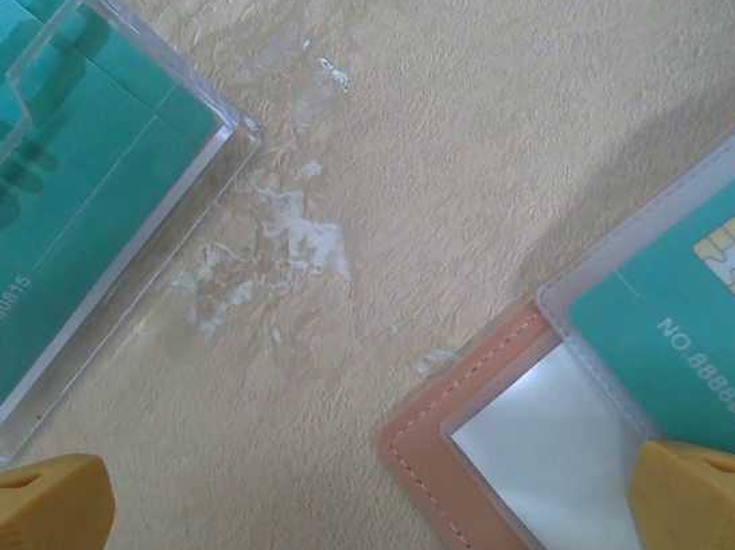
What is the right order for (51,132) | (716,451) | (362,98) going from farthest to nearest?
(362,98) → (51,132) → (716,451)

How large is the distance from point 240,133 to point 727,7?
0.11m

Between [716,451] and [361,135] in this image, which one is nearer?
[716,451]

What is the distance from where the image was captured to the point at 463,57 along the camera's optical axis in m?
0.12

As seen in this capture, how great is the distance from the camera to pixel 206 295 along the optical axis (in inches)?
4.93

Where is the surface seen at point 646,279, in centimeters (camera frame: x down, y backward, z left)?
(0.1, -9.4, -5.0)

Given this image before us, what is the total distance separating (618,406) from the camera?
0.10 metres

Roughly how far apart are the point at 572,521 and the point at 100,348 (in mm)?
113

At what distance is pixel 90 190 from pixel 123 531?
77mm

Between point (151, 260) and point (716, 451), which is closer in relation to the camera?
point (716, 451)

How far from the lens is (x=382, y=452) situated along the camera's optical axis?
10.9 cm

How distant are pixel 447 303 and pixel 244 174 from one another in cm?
5.9

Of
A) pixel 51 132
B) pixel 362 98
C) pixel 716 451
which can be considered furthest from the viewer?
pixel 362 98

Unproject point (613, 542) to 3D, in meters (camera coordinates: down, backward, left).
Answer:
(0.050, -0.096, -0.045)

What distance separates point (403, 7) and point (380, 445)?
10.4cm

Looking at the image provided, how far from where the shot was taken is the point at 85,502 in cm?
8.6

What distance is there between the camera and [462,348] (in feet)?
0.36

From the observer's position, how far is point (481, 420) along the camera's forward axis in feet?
0.35

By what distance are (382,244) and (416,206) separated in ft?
0.04

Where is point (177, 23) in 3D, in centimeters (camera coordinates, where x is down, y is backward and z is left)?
(-7.0, -14.5, 5.3)

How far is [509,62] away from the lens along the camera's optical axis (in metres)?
0.12

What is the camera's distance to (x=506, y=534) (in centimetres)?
10.0
